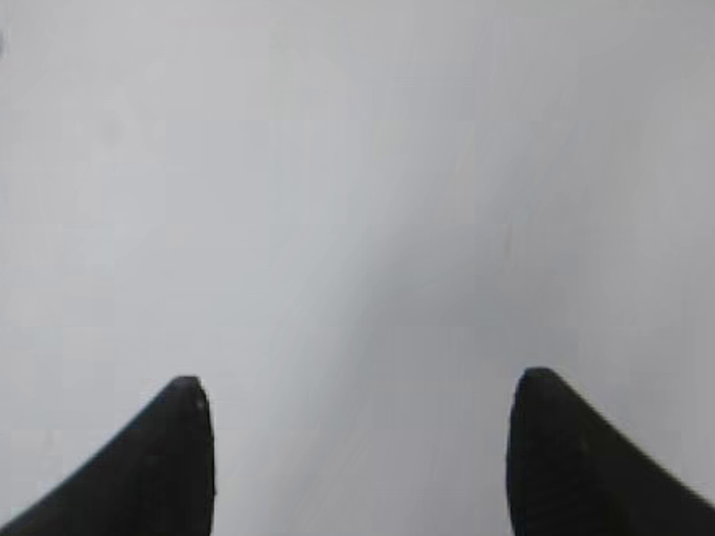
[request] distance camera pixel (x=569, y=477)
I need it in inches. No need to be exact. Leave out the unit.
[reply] 4
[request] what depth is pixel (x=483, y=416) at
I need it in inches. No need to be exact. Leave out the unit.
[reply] 12
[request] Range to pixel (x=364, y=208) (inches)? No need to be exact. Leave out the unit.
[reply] 12
